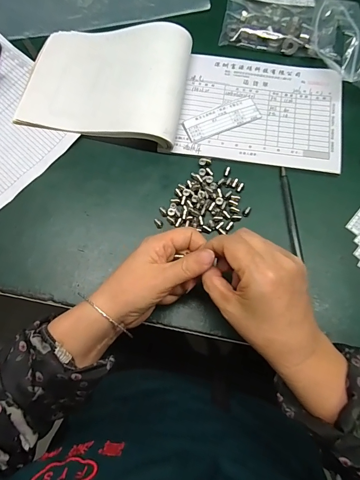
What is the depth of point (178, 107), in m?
0.359
